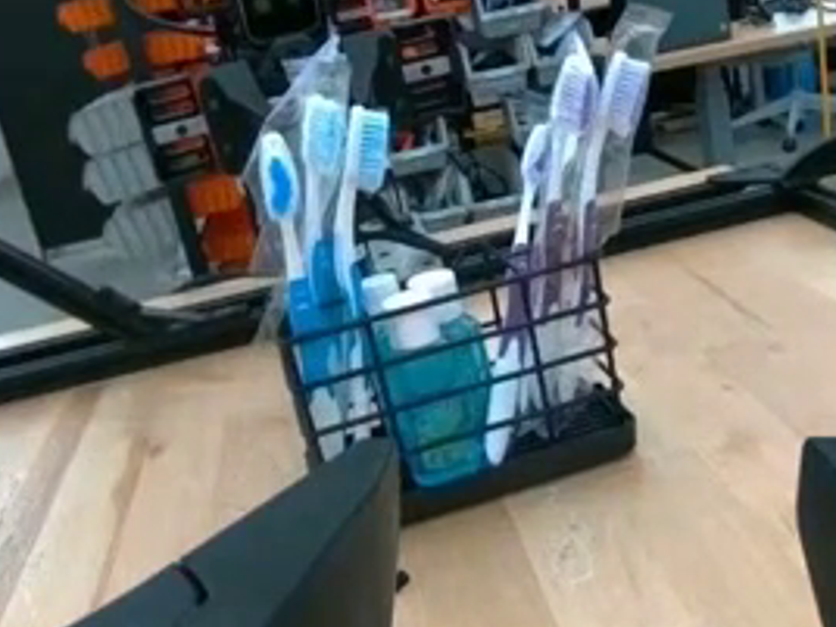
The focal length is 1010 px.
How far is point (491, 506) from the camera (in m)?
0.47
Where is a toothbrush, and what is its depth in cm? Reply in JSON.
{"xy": [506, 391], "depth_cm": 46.5}
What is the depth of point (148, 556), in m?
0.48
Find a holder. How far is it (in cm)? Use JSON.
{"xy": [569, 428], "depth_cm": 48.4}
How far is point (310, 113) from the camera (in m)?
0.42
